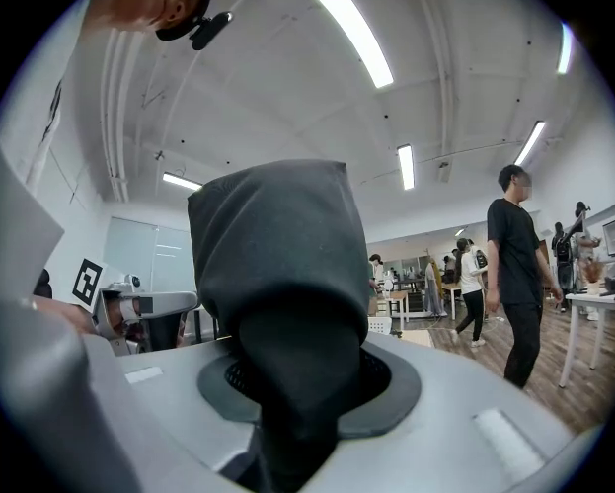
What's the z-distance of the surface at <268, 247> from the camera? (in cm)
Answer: 6.7 cm.
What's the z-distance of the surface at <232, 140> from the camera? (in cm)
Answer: 225.1 cm.
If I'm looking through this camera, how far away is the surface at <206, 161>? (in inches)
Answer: 100.7 in.
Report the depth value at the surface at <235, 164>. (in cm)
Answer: 282.6 cm.
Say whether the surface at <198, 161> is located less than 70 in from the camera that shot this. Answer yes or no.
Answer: No.
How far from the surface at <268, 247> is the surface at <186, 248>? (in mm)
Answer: 3841 mm.
